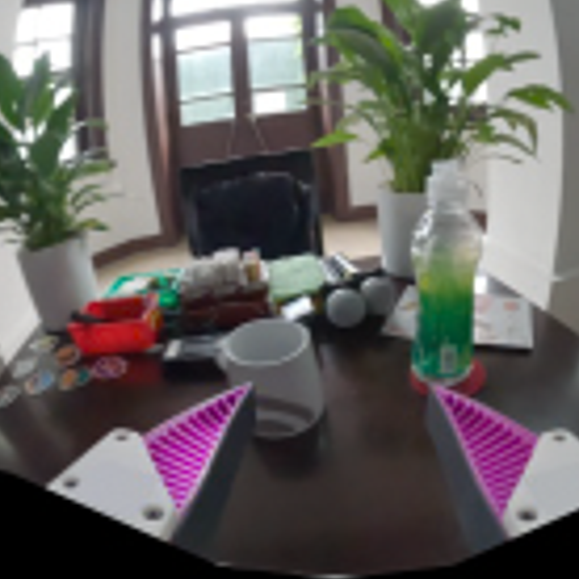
[request] If I'm looking through this camera, how far away is the dark round counter @ <350, 492>? I need it in mm. Tell me briefly.
[reply] 275 mm from the camera.
[request] If I'm looking through this camera, how far away is the dark chair @ <253, 207>? I need it in mm. Tell me briefly.
[reply] 1010 mm from the camera.
[request] If I'm looking through this camera, how far away is the green label @ <446, 287>? I need it in mm. Tell me briefly.
[reply] 279 mm from the camera.
[request] If I'm looking through this camera, how far away is the spot at <375, 274>? I need it in mm. Tell me briefly.
[reply] 528 mm from the camera.
[request] If I'm looking through this camera, how far away is the spot at <161, 413>? I need it in mm. Tell me briefly.
[reply] 396 mm from the camera.
[request] If I'm looking through this camera, how far away is the spot at <467, 81>? I need it in mm. Tell me briefly.
[reply] 454 mm from the camera.
[request] Is it more than 1400 mm from the camera to the spot at <94, 73>? Yes or no?
[reply] Yes
